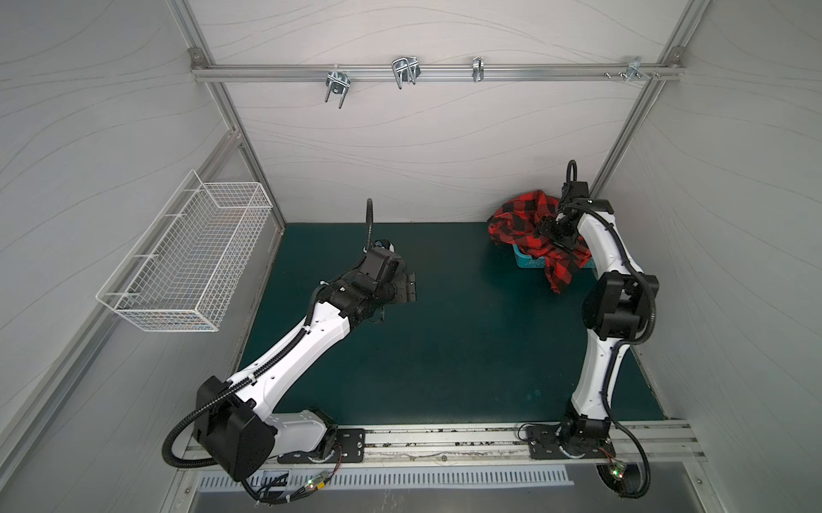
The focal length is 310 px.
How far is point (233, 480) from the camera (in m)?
0.405
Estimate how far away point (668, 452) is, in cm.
75.0
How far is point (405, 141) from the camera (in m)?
0.986
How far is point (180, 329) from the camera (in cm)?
60.6
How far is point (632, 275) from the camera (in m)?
0.555
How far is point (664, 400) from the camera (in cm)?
87.1
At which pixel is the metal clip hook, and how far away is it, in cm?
(478, 73), 80.3 cm
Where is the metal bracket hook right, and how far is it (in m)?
(635, 68), 0.787 m
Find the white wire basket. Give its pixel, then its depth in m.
(171, 275), 0.675 m
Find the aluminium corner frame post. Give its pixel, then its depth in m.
(198, 56), 0.786 m
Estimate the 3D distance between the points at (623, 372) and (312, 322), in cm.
60.2
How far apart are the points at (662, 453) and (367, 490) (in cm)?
70.3
